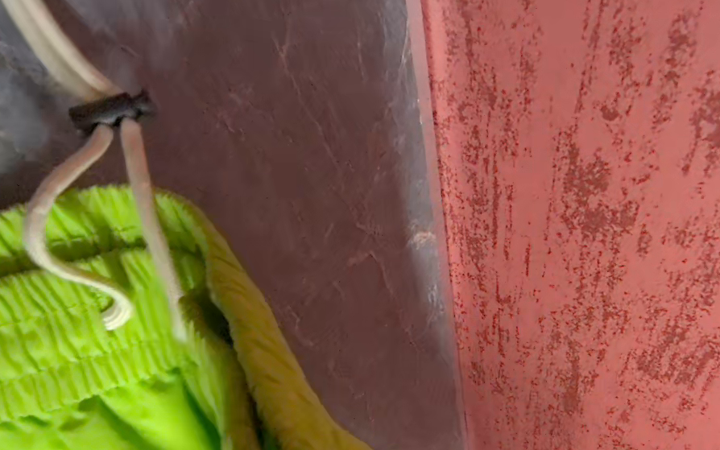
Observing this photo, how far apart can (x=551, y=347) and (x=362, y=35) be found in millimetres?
329

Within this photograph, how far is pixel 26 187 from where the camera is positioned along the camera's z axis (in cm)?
18.7

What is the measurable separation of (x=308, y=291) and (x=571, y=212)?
0.196 m

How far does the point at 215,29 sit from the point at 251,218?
0.080 meters

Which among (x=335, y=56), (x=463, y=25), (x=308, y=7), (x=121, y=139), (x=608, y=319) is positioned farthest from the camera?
(x=608, y=319)

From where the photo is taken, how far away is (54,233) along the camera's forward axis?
0.184 m

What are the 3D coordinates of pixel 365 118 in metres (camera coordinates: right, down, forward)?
(0.004, -0.054, 0.323)

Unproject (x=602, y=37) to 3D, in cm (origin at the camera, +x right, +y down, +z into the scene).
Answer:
(13.1, -9.2, 30.3)

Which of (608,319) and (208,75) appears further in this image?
(608,319)

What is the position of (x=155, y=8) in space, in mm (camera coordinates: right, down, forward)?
(-70, -68, 209)

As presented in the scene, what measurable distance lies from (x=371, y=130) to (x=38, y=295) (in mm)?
202

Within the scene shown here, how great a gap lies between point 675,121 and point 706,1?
0.060m

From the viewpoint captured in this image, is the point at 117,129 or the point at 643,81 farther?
the point at 643,81

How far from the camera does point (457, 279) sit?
0.533 metres

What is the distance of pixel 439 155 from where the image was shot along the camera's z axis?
17.40 inches

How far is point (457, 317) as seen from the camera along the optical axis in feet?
1.891

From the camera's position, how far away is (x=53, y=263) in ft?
0.575

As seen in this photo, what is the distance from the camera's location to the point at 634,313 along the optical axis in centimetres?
40.2

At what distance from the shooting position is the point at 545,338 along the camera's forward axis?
492 mm

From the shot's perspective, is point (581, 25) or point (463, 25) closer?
point (581, 25)

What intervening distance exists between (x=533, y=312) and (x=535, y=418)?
0.605 ft

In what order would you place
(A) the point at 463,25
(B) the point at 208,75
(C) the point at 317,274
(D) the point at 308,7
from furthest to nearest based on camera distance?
(A) the point at 463,25
(C) the point at 317,274
(D) the point at 308,7
(B) the point at 208,75

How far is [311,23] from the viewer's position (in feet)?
0.887
